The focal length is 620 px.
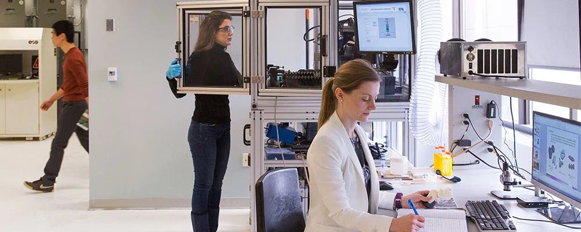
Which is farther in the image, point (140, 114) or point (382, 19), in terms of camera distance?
point (140, 114)

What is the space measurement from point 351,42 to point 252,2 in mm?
636

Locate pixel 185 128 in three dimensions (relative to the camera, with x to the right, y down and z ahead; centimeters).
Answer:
(-79, 9, 468)

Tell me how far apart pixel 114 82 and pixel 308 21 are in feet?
5.06

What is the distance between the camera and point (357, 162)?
2.21 m

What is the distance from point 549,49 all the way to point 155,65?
272 cm

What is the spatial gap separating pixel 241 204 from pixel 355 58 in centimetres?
170

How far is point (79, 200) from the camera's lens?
5.00 meters

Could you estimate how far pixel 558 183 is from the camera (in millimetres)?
2258

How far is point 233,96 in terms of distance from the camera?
4.60m

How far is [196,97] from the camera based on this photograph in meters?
3.56

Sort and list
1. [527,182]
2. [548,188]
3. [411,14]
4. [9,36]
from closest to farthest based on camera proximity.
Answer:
[548,188], [527,182], [411,14], [9,36]

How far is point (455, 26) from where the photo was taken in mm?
4125

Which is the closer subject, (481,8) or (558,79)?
(558,79)

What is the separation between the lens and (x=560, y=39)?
3.06 meters

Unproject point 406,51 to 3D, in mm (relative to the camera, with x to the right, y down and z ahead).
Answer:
(638, -355, 3406)

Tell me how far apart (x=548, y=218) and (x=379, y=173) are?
0.95 meters

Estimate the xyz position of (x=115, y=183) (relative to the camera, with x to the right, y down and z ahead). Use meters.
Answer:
(-1.33, 0.51, 4.72)

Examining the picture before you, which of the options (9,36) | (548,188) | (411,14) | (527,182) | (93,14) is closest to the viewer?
(548,188)

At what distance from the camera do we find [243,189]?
472cm

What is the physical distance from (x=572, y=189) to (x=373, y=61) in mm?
1625

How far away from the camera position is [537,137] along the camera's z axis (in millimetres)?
2424

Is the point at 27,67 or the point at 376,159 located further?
the point at 27,67
